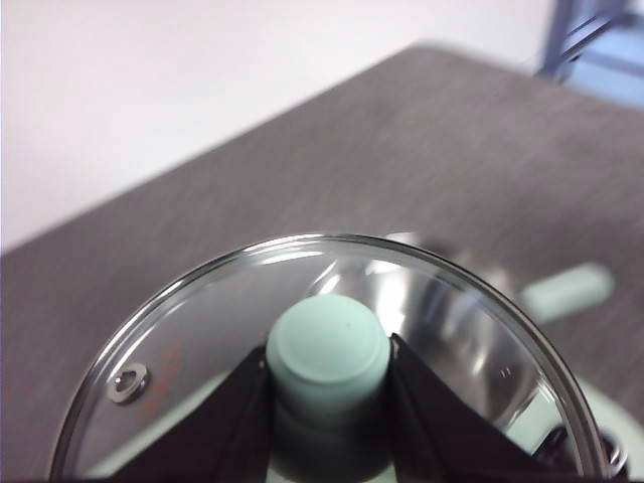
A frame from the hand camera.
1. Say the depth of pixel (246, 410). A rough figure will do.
That's 0.08 metres.
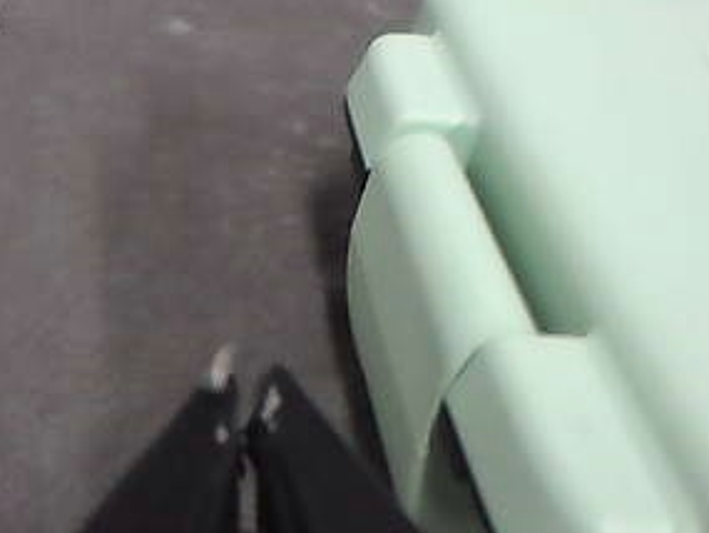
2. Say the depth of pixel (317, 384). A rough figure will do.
That's 0.31 metres.
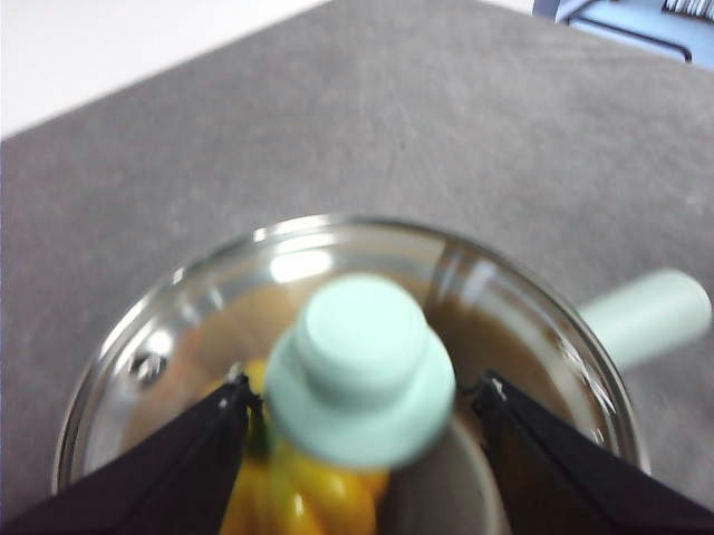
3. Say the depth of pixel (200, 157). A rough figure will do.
That's 0.46 metres.
